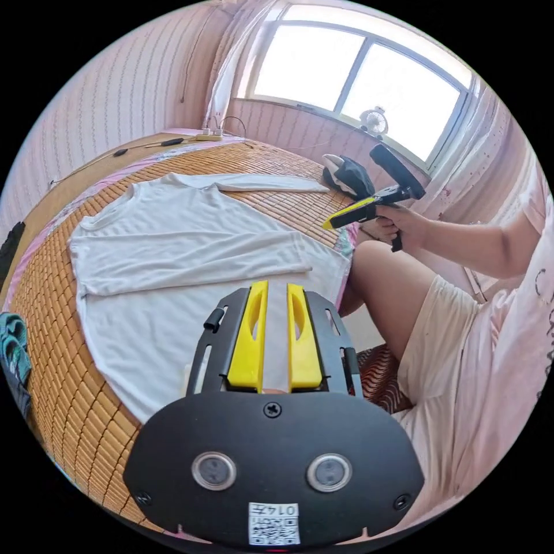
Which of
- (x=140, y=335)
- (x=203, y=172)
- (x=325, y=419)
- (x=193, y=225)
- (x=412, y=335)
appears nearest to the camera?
(x=325, y=419)

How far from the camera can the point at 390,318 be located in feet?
1.096

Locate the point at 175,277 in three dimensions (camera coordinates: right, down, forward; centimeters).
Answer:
(-19.0, -1.0, 26.3)

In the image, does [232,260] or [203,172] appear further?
[203,172]

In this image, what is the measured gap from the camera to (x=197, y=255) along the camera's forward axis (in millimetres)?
301

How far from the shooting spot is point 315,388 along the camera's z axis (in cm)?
6.0

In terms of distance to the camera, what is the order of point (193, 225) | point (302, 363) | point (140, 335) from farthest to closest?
point (193, 225) > point (140, 335) > point (302, 363)

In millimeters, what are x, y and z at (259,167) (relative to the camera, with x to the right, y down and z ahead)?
(-92, -549, 655)

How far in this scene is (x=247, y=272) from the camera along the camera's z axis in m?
0.310

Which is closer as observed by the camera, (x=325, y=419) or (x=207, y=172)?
(x=325, y=419)

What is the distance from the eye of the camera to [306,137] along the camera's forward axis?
125.0cm

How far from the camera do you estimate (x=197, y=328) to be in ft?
0.754

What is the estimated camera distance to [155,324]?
211 mm

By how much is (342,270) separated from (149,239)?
47.0cm

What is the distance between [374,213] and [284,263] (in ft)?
0.673

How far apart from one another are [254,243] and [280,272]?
0.301ft

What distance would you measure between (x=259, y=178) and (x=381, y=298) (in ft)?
1.983

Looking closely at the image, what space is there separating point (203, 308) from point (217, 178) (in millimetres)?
504

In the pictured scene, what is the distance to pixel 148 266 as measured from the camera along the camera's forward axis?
0.257 m

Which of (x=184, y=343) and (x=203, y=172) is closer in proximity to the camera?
(x=184, y=343)

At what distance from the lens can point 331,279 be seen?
0.360 metres

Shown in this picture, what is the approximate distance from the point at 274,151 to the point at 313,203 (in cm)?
71.7

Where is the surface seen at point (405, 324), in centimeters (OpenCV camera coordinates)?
(28.3, 9.2, 29.1)
